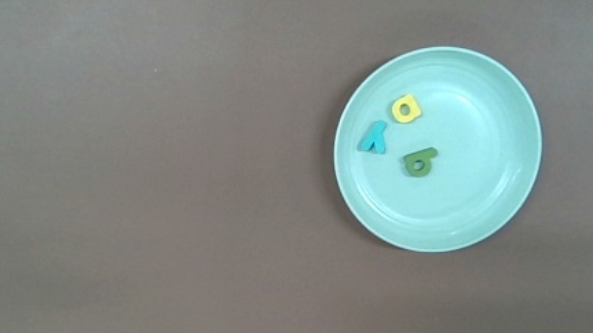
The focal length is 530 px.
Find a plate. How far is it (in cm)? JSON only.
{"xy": [434, 179], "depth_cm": 54.2}
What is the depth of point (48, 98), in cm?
55.0
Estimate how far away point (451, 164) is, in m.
0.537
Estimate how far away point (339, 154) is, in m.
0.526
